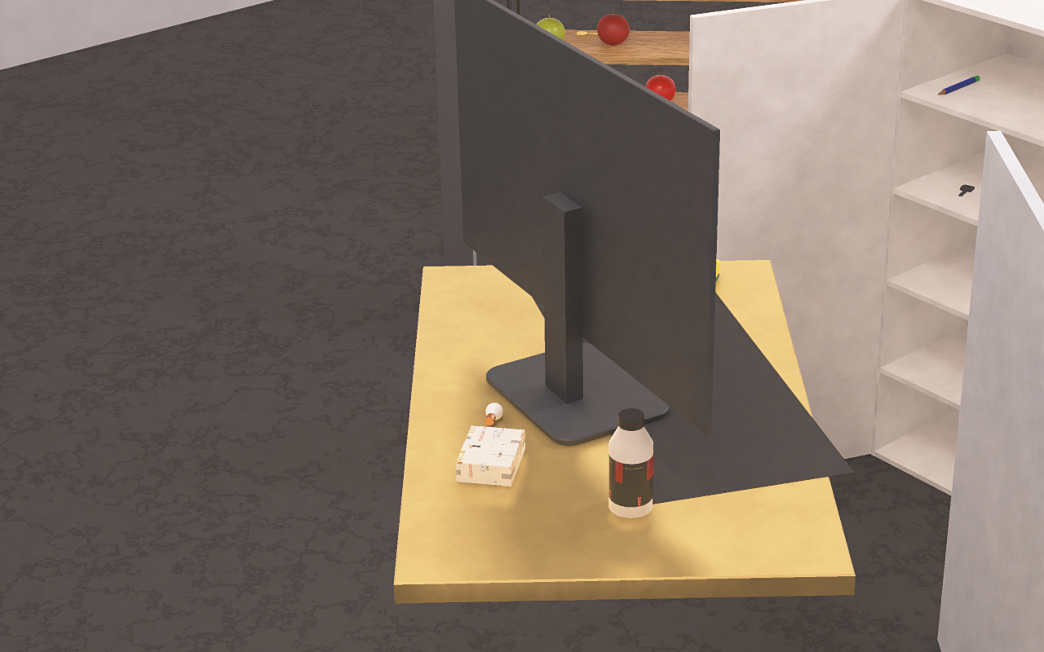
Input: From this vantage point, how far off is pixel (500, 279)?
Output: Approximately 2.86 metres.
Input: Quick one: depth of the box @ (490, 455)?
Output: Approximately 2.37 metres.
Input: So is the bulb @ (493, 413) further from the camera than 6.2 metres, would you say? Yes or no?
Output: No.
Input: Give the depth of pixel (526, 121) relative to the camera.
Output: Approximately 2.48 metres.
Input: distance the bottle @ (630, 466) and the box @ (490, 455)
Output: Approximately 0.20 metres.
